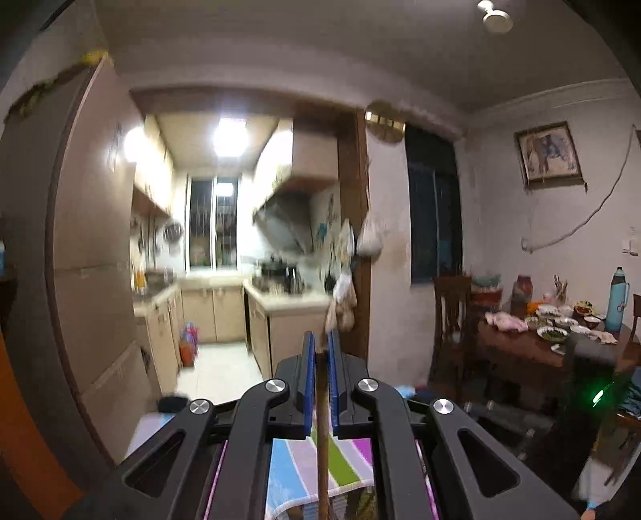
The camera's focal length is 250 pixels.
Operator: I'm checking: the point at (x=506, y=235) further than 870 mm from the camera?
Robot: yes
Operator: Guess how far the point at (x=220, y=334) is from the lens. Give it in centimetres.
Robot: about 284.0 cm
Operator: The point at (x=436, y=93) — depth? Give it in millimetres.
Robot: about 1587 mm
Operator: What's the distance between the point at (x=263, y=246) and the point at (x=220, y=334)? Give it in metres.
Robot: about 1.345 m
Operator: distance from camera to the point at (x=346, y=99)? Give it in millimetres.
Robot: about 1368 mm
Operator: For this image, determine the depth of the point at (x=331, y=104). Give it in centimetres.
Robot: about 132.9 cm
